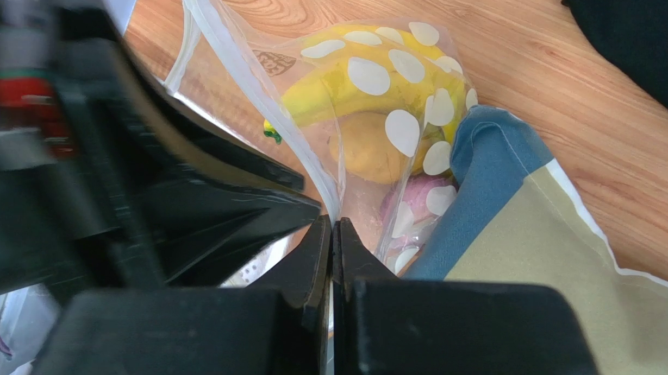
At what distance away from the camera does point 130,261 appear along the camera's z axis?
0.345 feet

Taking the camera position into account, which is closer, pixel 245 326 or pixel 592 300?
pixel 245 326

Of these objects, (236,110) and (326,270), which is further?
(236,110)

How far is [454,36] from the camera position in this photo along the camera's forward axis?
0.33 metres

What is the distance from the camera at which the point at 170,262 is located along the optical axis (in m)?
0.12

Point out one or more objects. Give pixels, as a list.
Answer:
- orange-yellow mango-like fruit (371, 147)

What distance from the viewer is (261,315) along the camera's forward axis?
0.03 m

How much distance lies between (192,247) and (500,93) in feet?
0.99

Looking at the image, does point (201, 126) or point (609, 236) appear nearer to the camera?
point (201, 126)

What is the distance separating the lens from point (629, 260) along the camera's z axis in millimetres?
299

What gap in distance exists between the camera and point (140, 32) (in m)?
0.46

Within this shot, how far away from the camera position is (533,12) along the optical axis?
0.31 meters

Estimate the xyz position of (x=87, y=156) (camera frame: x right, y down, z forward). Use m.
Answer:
(-0.060, -0.008, 0.085)

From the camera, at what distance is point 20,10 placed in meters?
0.08

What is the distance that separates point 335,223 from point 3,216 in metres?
0.09

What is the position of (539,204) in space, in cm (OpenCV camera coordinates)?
(14.6, 1.2, 24.9)

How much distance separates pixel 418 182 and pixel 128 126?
205 mm

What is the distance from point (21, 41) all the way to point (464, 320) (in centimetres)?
10.4
